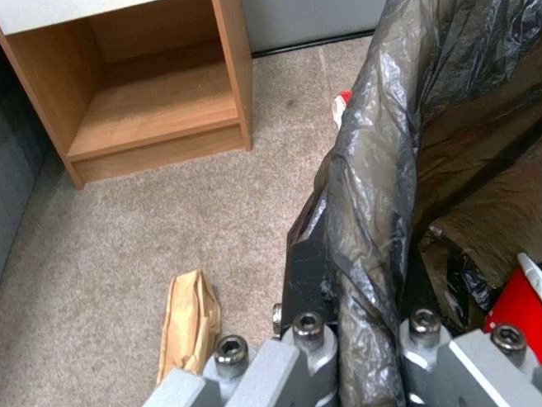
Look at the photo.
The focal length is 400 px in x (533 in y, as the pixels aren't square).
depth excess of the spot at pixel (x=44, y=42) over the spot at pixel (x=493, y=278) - 63.8 cm
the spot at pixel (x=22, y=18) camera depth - 72.9 cm
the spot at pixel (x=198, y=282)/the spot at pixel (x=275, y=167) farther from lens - The spot at pixel (x=275, y=167)
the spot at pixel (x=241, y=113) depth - 82.8 cm
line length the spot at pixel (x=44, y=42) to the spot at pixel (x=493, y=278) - 89.0 cm
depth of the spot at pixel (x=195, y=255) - 74.1 cm
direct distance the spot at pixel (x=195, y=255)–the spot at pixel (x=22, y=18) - 41.9 cm
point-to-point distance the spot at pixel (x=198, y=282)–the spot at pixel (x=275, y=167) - 27.1 cm
